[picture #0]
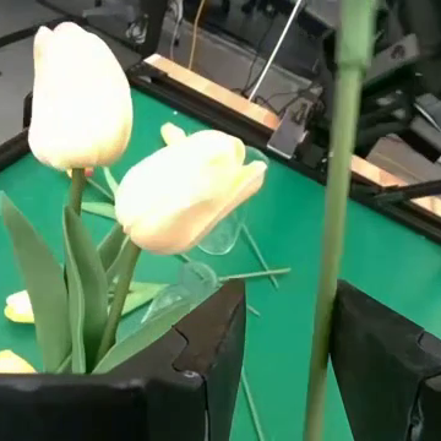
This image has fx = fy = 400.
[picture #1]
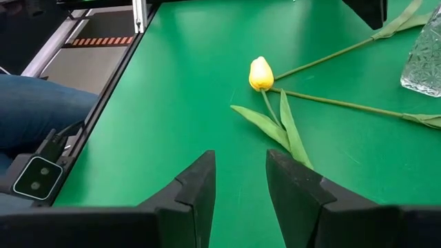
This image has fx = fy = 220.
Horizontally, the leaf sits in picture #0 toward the left.
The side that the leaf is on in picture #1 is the right.
